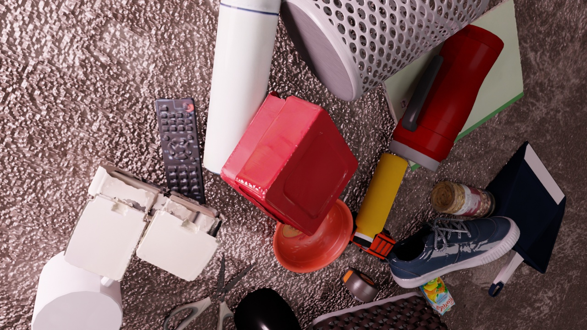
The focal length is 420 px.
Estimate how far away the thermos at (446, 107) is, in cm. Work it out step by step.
Opposite edges: (479, 27), (410, 161)
Actual span across the view ≈ 21.5 cm
Apparent span = √((479 - 410)² + (161 - 27)²) = 151 px
Depth = focal length · actual span / apparent span = 420 · 21.5 / 151 = 59.8 cm
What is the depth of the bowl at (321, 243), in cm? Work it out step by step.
Opposite edges: (274, 254), (353, 223)
Actual span across the view ≈ 12.9 cm
Apparent span = √((353 - 274)² + (254 - 223)²) = 85 px
Depth = focal length · actual span / apparent span = 420 · 12.9 / 85 = 63.7 cm
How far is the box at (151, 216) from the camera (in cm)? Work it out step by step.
Opposite edges: (82, 211), (210, 260)
Actual span across the view ≈ 14.1 cm
Apparent span = √((210 - 82)² + (260 - 211)²) = 137 px
Depth = focal length · actual span / apparent span = 420 · 14.1 / 137 = 43.2 cm
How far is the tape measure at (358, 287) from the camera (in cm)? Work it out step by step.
Opposite edges: (343, 275), (375, 297)
Actual span across the view ≈ 6.6 cm
Apparent span = √((375 - 343)² + (297 - 275)²) = 39 px
Depth = focal length · actual span / apparent span = 420 · 6.6 / 39 = 71.1 cm
